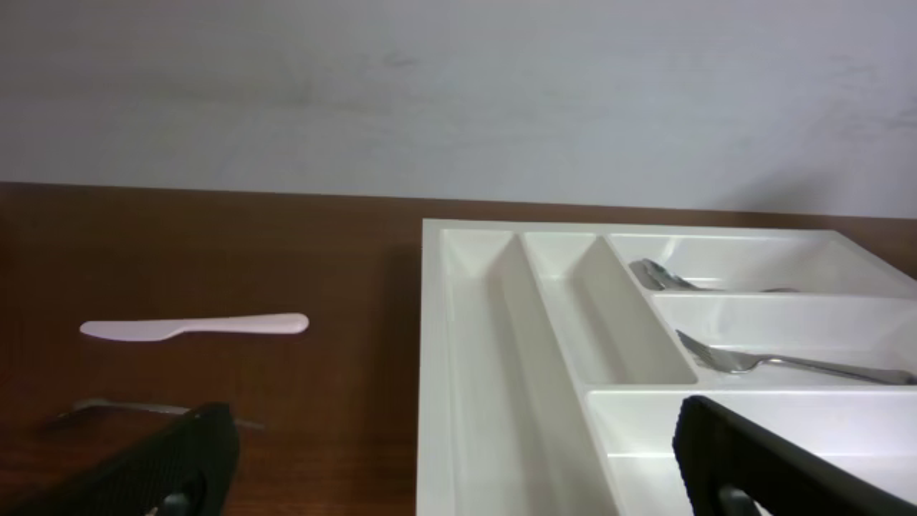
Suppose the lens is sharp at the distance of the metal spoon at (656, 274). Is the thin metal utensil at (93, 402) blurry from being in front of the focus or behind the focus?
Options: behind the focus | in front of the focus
in front of the focus
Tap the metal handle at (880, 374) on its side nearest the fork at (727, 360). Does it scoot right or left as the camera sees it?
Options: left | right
right
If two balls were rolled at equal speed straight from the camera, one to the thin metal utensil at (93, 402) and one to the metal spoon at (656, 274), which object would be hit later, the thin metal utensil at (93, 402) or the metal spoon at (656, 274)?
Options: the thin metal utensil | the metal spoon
the metal spoon
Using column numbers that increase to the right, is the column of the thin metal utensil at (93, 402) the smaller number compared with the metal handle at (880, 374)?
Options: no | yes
yes
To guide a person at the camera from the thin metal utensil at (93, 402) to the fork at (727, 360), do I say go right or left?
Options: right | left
right
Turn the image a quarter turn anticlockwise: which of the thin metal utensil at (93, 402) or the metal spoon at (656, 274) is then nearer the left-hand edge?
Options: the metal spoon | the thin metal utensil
the metal spoon
